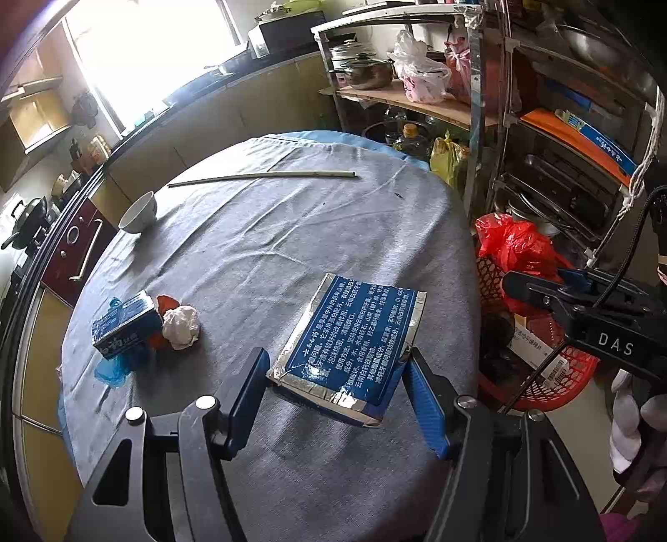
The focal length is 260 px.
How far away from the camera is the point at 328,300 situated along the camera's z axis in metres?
0.123

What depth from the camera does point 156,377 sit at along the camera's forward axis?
25.3 centimetres

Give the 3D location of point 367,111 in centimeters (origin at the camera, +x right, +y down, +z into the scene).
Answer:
(16.9, -86.1, 103.5)

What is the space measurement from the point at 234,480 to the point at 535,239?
0.313 metres

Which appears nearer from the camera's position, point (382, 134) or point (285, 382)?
point (285, 382)

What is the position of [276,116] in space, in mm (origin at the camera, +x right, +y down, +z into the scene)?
(-333, -1004, 1249)

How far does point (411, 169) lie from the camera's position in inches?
12.33

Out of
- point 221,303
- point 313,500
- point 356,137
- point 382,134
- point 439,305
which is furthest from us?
point 382,134

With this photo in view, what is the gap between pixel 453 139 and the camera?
611 millimetres

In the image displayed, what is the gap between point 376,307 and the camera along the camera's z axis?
4.71 inches

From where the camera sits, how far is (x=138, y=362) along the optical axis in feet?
0.831

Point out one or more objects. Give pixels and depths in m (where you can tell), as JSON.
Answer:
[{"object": "bowl", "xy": [139, 212]}, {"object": "blue carton", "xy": [354, 340], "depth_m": 0.108}]

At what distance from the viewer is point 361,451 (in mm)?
173

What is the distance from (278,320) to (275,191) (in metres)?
0.234

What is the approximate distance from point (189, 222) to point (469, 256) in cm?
46.1

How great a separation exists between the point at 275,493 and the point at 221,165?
63.7 centimetres

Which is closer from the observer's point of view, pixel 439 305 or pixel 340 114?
pixel 439 305

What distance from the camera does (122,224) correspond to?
0.431 m
